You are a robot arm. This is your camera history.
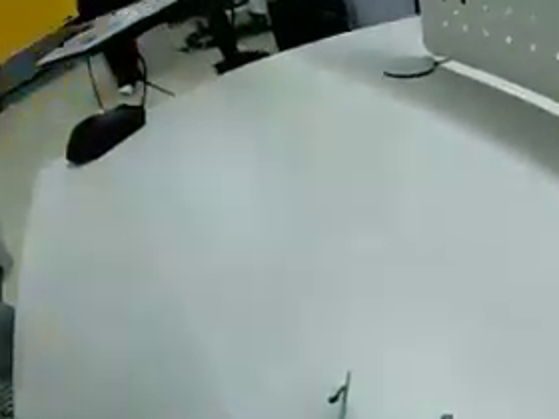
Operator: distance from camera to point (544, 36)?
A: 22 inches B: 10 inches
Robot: B
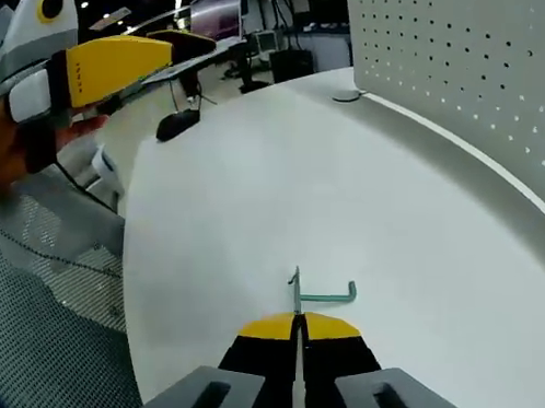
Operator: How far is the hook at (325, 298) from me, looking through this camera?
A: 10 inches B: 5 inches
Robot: B
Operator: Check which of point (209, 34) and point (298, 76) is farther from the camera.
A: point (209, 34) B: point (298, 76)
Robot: B
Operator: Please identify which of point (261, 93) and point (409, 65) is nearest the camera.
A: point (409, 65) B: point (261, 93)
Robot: A
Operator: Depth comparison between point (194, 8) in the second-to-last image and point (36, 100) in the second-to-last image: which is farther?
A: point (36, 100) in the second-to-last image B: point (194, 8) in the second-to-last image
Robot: A
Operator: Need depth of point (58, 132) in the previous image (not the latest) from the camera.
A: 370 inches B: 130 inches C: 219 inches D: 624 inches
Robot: B
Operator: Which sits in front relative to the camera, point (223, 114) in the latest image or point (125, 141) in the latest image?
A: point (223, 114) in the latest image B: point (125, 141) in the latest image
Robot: A
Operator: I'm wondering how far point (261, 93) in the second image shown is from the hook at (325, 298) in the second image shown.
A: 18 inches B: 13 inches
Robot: A
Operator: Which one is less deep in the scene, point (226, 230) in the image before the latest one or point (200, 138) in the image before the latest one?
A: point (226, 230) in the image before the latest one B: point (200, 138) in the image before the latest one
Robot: A
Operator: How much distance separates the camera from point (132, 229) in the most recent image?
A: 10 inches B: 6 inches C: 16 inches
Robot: A
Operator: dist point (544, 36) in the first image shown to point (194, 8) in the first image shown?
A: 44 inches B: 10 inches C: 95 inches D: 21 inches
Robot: D
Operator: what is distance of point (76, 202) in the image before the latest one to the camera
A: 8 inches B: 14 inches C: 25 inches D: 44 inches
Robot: B
